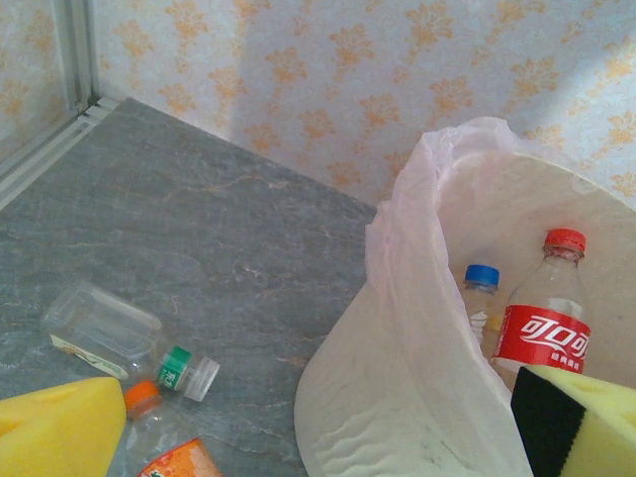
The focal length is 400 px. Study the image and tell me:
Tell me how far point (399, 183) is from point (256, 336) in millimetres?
294

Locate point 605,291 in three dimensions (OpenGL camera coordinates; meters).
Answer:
(0.252, -0.047, -0.350)

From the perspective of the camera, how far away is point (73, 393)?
0.080 meters

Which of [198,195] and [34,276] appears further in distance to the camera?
[198,195]

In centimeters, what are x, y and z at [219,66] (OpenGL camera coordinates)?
(-13.9, 24.3, -55.8)

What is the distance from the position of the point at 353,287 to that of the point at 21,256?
1.308 ft

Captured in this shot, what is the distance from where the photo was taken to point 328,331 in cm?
50.2

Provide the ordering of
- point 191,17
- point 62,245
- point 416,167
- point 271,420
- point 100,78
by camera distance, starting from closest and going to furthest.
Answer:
point 416,167
point 271,420
point 62,245
point 191,17
point 100,78

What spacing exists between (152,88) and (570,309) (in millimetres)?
613

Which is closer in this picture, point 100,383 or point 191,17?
point 100,383

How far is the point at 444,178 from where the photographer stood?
9.33 inches

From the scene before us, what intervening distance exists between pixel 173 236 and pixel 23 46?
300 mm

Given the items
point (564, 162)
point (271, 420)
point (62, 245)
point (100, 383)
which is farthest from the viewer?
point (62, 245)

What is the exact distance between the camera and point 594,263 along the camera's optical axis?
351 mm

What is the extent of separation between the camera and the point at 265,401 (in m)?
0.424

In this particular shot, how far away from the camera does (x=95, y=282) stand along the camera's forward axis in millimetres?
434

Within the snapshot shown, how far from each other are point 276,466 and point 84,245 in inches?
12.77

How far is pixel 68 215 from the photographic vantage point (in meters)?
0.469

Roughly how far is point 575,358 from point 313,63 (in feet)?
1.453

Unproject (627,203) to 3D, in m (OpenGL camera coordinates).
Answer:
(0.251, 0.028, -0.325)

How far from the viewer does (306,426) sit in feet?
1.248

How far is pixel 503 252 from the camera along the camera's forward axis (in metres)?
0.386
